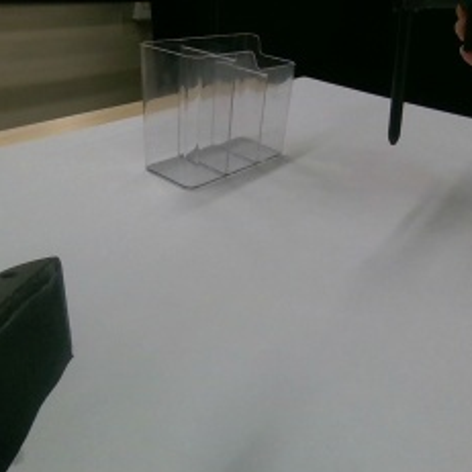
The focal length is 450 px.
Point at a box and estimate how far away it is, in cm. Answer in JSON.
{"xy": [219, 113], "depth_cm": 33.8}
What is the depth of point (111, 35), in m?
1.660
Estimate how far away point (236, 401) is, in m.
0.190
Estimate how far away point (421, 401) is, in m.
0.198
